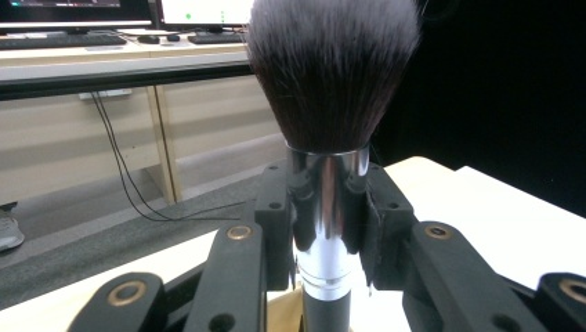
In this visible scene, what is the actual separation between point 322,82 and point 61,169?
137.1 cm

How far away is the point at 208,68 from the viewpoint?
36.13 inches

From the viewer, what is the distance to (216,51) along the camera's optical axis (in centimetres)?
126.9

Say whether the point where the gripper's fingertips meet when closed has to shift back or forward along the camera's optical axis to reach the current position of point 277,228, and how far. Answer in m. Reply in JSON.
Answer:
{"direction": "back", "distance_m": 0.037}

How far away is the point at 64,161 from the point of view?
3.653 feet

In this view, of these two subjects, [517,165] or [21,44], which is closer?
[517,165]

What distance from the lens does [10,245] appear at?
1.181 metres

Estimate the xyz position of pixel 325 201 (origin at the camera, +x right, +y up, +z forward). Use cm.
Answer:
(0.9, -1.0, 8.2)

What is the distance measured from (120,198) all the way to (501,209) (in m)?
1.590

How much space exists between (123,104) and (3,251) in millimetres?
755

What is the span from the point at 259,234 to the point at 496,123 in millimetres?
1137

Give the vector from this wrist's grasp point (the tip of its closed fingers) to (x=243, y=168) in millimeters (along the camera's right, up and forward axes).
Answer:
(-312, -4, 1719)

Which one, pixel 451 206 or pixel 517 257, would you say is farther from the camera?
pixel 451 206

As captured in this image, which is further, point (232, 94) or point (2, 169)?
point (232, 94)

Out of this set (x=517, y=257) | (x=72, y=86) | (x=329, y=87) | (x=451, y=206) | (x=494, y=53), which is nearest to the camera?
(x=329, y=87)

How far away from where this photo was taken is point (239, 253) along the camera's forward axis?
63 mm

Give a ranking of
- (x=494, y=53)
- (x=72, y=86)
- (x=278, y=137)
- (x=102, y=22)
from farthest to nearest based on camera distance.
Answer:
(x=278, y=137) → (x=102, y=22) → (x=494, y=53) → (x=72, y=86)

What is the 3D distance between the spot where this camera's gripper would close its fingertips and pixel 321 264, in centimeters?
3.1

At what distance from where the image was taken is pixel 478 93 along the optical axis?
1006 millimetres

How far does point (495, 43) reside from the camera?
0.924 m

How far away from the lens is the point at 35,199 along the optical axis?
1453 mm

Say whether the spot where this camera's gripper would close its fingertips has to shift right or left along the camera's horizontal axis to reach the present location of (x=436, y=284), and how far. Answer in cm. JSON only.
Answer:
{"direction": "right", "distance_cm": 1.8}

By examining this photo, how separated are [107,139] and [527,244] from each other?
1.315 m

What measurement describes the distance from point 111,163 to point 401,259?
4.516 ft

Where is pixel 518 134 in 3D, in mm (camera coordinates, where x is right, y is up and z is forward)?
(694, 96, 916)

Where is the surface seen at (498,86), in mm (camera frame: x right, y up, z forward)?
(649, 253, 944)

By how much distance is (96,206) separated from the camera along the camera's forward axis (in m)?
1.443
